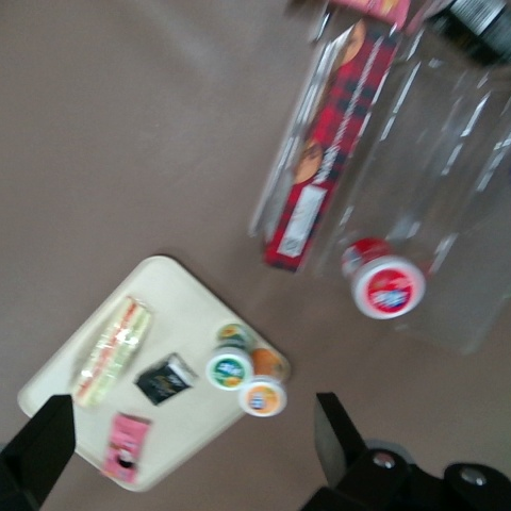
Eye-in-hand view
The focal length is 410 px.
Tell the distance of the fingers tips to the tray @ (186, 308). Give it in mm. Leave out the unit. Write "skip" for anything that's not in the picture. 428
